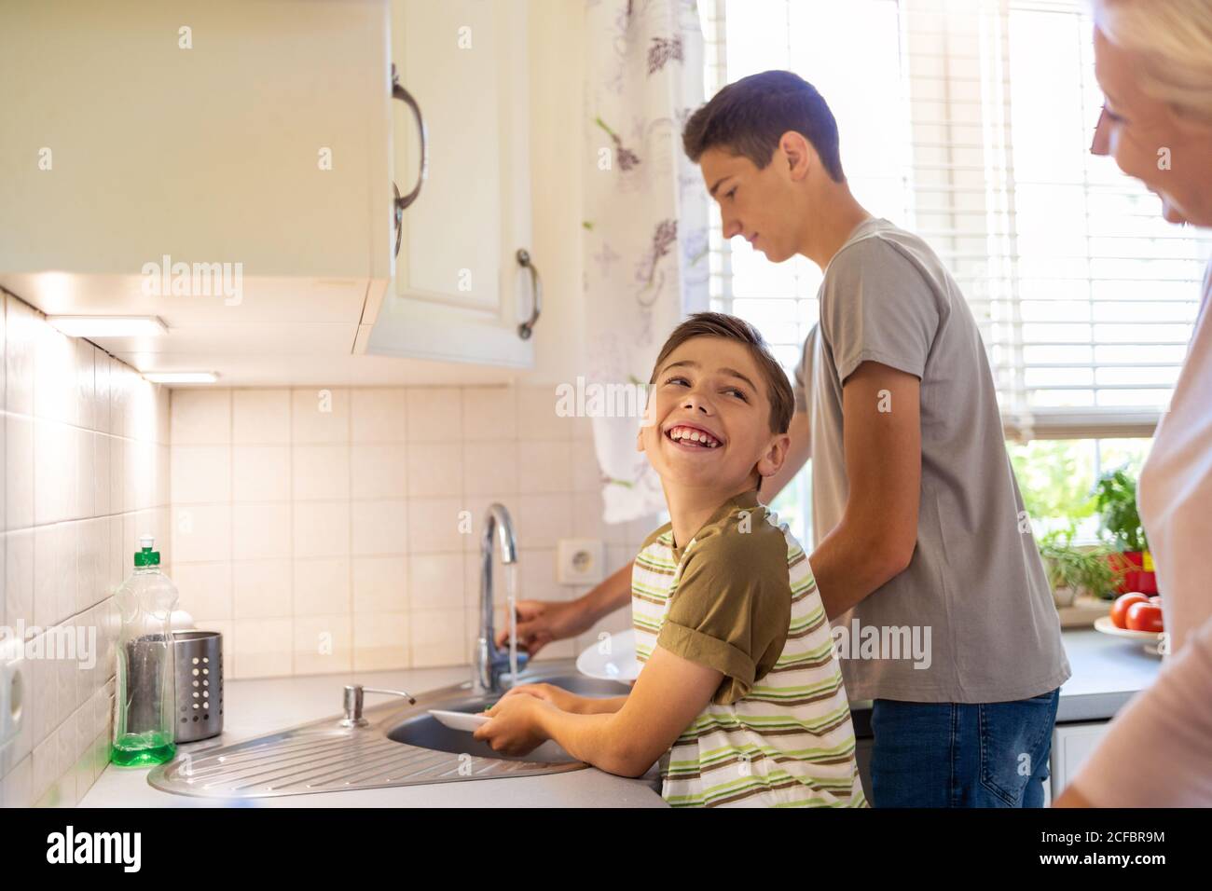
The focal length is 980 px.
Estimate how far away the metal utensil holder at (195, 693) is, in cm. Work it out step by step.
Edge pixels: (196, 629), (198, 741)
Physical span: about 11.8 cm
Apparent span = sqrt((198 - 196)^2 + (741 - 629)^2) = 112 px
Depth = focal length * physical span / apparent span = 980 * 11.8 / 112 = 103.2 cm
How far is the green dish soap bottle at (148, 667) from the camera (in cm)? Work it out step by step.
Edge pixels: (145, 539), (142, 766)
Physical span: about 22.5 cm
Apparent span = sqrt((145 - 142)^2 + (766 - 539)^2) = 227 px
Depth = focal length * physical span / apparent span = 980 * 22.5 / 227 = 97.1 cm
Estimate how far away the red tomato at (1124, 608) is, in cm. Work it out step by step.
Edge pixels: (1140, 592), (1115, 627)
Physical span: about 6.7 cm
Apparent span = sqrt((1140 - 1115)^2 + (627 - 592)^2) = 43 px
Depth = focal length * physical span / apparent span = 980 * 6.7 / 43 = 152.7 cm
